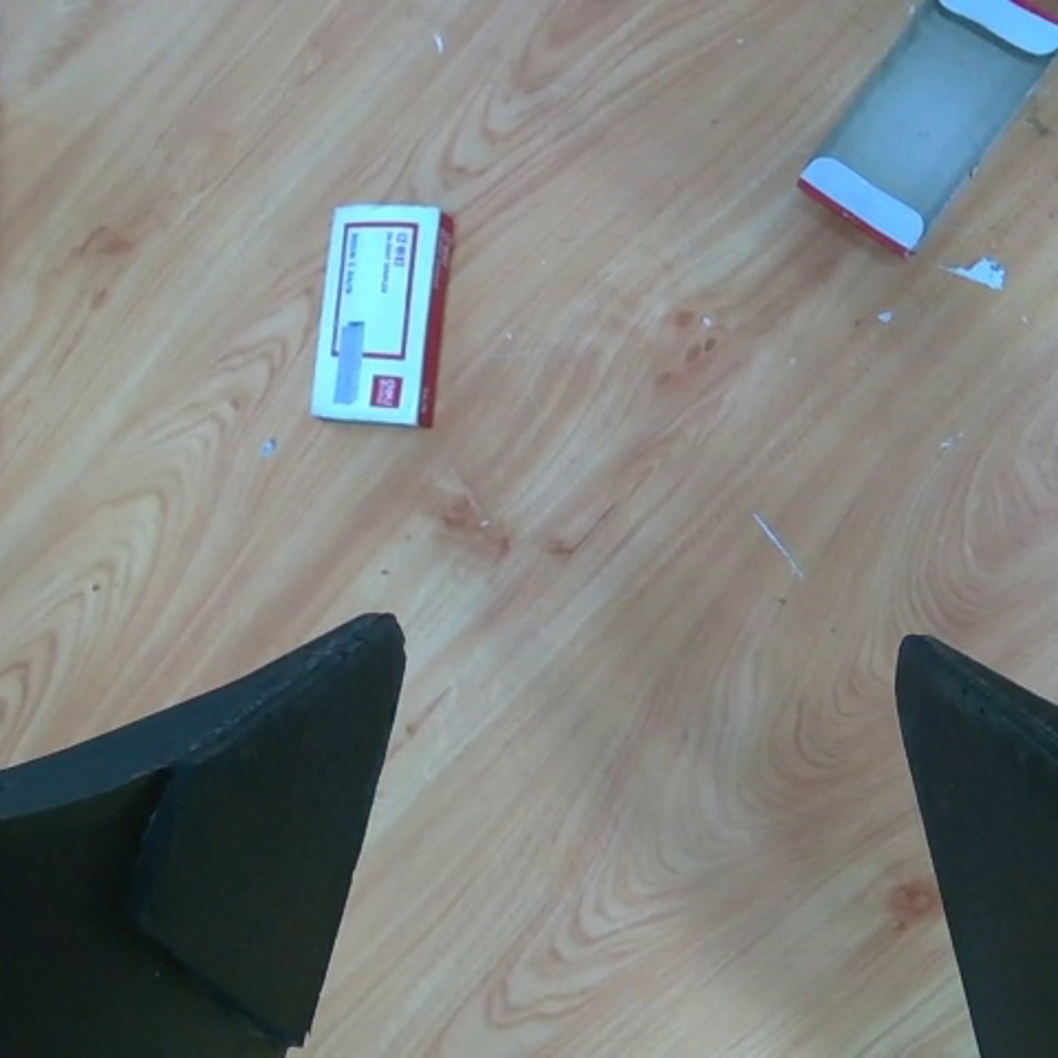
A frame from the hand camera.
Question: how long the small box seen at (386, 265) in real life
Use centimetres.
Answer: 6.8

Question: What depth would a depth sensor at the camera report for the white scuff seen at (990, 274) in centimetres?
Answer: 23.7

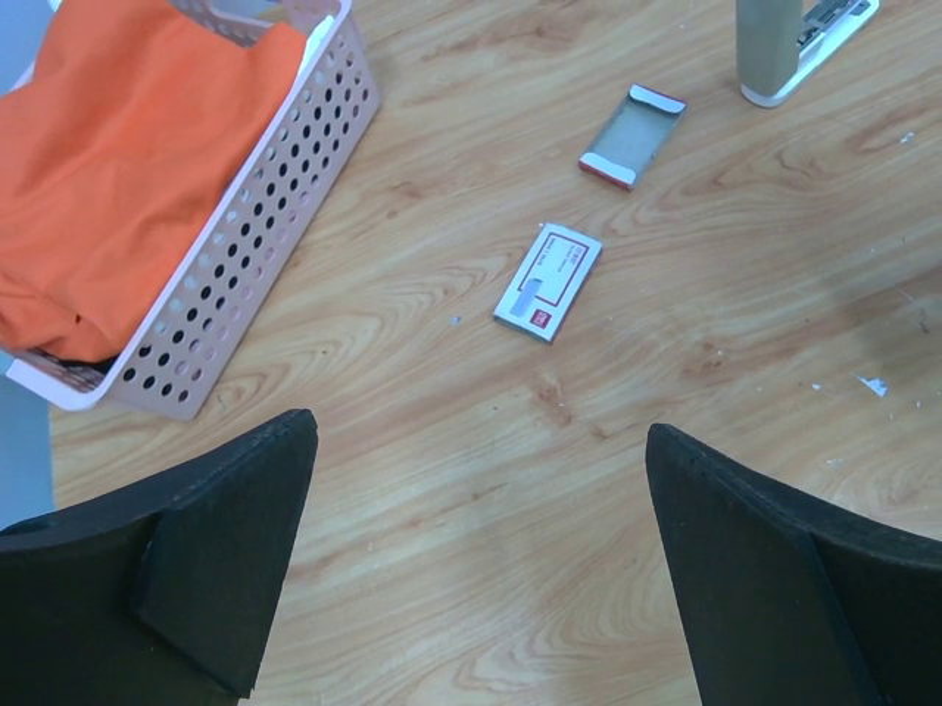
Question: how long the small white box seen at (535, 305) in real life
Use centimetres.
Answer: 6.9

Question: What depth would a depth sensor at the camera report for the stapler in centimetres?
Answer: 30.3

